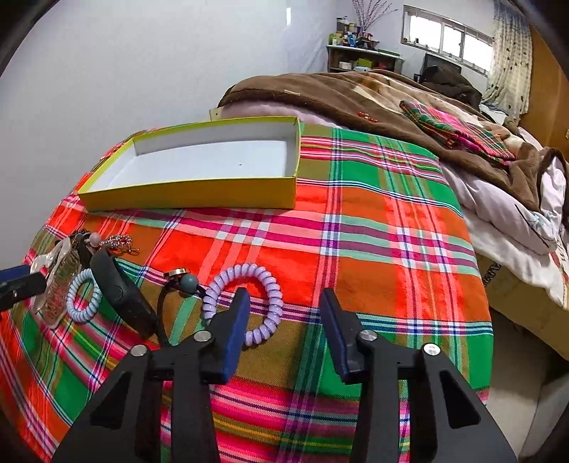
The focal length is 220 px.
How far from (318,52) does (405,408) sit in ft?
7.766

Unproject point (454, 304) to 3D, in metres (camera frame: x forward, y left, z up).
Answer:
(0.121, -0.129, -0.049)

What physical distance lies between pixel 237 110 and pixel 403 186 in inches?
17.66

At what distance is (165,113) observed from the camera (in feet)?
2.763

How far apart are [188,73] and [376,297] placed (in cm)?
123.6

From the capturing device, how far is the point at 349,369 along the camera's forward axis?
0.063 metres

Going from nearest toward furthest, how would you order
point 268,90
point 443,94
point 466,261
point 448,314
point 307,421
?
1. point 307,421
2. point 448,314
3. point 466,261
4. point 268,90
5. point 443,94

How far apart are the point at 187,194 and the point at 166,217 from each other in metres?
0.033

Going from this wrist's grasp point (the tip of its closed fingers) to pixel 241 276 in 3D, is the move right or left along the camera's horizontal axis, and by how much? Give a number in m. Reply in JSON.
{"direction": "left", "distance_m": 0.029}

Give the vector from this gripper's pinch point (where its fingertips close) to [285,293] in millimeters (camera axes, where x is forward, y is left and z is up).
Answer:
(10, -1, 2)

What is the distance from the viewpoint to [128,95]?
628 mm

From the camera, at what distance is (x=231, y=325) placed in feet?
0.277

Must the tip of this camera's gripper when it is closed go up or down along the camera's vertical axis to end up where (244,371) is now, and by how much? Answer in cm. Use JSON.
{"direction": "down", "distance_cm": 4.0}

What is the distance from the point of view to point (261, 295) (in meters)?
0.139

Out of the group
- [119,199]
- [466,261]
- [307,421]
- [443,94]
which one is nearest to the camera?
[307,421]

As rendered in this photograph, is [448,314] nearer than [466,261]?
Yes

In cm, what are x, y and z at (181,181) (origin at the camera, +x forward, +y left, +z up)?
(17.5, 8.9, 5.1)

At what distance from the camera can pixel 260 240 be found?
170mm

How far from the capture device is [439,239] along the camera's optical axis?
0.529ft

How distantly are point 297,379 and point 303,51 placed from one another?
2.092 meters

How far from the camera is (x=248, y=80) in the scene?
19.32 inches

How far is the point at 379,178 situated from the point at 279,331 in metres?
0.190

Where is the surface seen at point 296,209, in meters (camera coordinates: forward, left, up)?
(0.190, -0.012, 0.026)

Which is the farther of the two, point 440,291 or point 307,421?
point 440,291

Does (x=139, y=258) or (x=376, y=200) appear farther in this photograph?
(x=376, y=200)

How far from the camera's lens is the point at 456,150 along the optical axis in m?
0.374

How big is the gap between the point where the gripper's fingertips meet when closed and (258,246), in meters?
0.052
